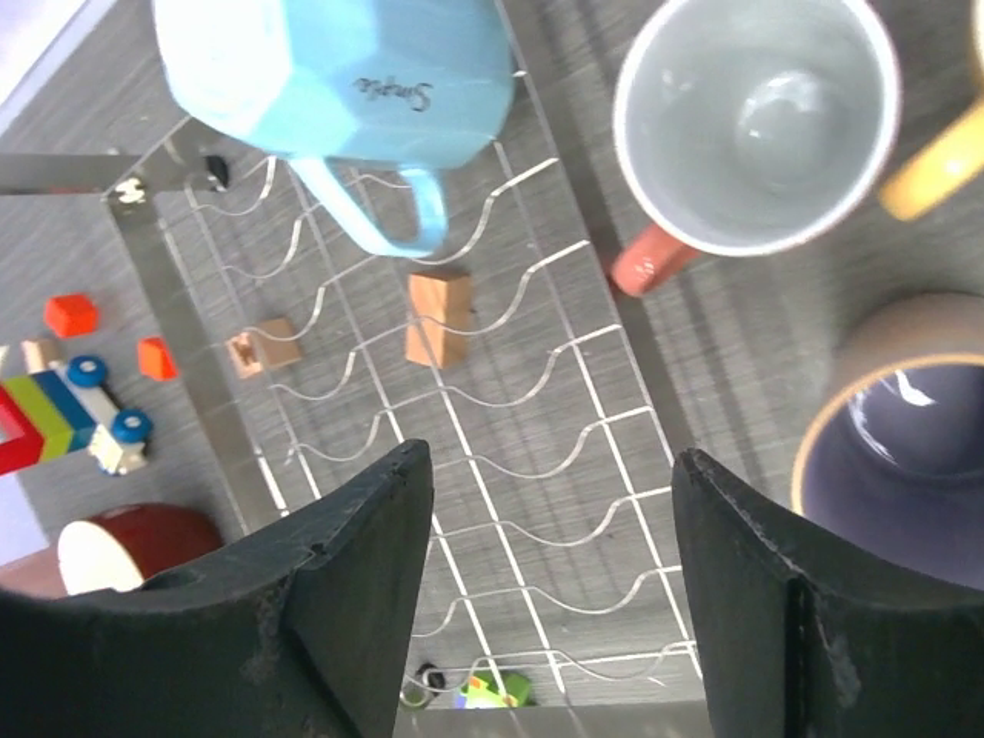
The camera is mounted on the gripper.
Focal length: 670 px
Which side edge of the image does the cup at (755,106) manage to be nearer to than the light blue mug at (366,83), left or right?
Right
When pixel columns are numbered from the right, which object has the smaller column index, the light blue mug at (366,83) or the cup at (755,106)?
The cup
